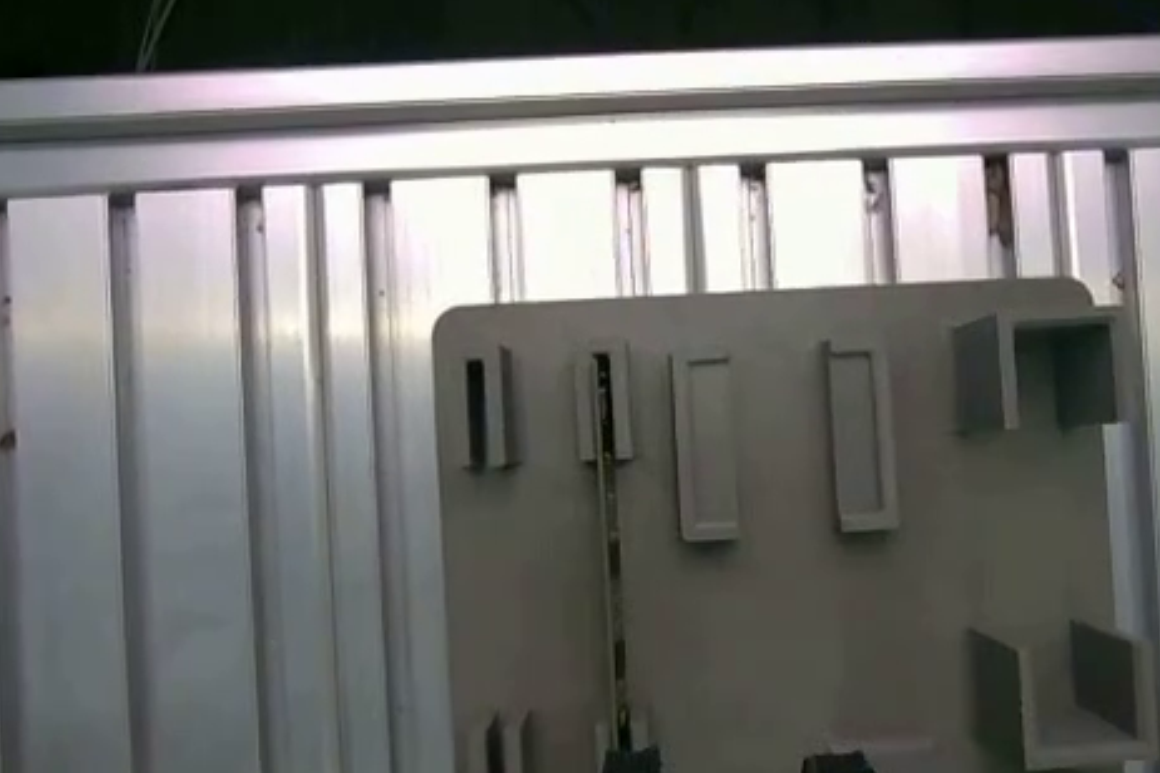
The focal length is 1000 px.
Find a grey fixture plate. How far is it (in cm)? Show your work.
Location: (794, 623)
Edge pixels: (453, 658), (1110, 627)
Span in the image = √((1110 - 453)² + (658 - 627)²) = 658 px
True span ≈ 19.8 cm
Depth = focal length × true span / span in the image = 1000 × 19.8 / 658 = 30.1 cm
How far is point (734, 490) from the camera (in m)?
0.297
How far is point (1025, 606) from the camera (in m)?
0.308
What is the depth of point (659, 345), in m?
0.306
